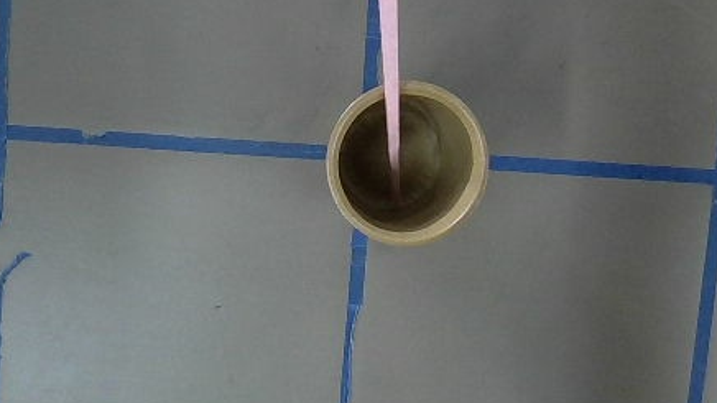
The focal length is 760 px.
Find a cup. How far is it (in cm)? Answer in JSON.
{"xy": [451, 173], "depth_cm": 44.6}
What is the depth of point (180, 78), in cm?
50.2
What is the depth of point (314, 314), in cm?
51.8
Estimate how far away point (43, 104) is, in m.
0.505
